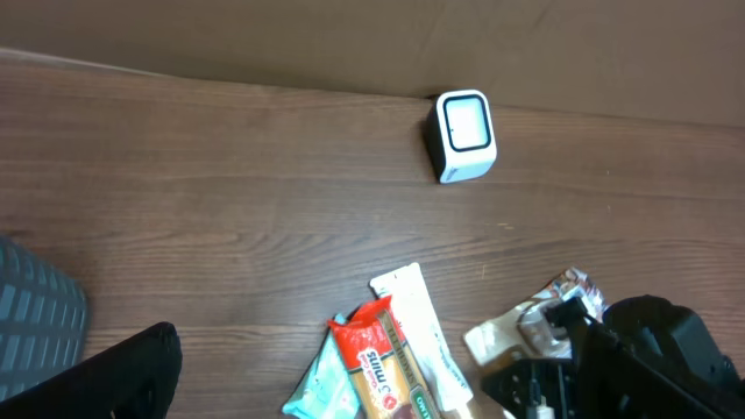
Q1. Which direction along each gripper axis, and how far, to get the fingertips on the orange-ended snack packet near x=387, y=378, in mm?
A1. right by 14, then down by 308, then forward by 246

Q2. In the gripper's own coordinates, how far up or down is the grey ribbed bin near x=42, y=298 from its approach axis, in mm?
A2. down by 157

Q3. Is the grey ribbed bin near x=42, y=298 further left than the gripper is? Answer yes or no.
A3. yes

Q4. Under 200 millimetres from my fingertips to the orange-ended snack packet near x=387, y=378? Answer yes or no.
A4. no

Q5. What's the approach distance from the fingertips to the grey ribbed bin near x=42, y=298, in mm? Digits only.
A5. 208

